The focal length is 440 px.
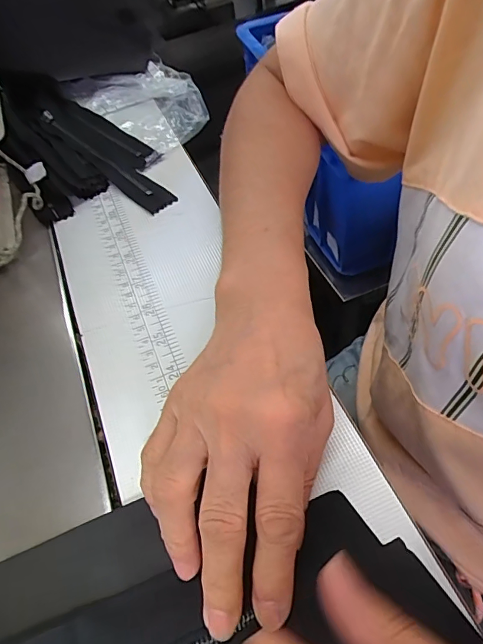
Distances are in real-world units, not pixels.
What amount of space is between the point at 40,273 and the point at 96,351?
0.106m

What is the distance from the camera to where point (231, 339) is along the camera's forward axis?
20.6 cm

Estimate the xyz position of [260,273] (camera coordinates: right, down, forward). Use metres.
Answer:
(0.010, -0.025, 0.233)

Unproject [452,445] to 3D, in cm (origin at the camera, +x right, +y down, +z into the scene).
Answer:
(12.1, 7.1, 24.9)

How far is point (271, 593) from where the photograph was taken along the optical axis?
0.168 m

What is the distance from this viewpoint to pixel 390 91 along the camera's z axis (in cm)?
25.4

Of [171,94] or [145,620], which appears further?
[171,94]

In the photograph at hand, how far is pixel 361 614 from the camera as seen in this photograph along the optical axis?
0.459 ft

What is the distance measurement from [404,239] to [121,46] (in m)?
0.418

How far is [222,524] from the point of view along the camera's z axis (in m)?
0.162

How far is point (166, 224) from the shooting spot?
0.333 m

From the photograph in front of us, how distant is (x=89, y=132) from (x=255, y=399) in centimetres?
33.8

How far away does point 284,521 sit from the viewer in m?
0.166

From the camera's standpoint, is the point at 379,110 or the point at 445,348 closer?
the point at 445,348

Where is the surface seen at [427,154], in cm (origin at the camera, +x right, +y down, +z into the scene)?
(10.9, -9.8, 25.8)

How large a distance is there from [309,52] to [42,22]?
366 mm

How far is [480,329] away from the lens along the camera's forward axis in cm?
20.0

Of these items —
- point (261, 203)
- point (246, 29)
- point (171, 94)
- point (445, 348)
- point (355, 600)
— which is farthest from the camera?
point (246, 29)

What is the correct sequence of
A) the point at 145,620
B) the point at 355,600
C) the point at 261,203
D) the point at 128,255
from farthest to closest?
the point at 128,255
the point at 261,203
the point at 145,620
the point at 355,600

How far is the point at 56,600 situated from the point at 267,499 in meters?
0.103

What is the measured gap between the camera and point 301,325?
21.0cm

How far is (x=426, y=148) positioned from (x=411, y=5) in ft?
0.231

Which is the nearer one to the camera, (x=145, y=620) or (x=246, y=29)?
(x=145, y=620)
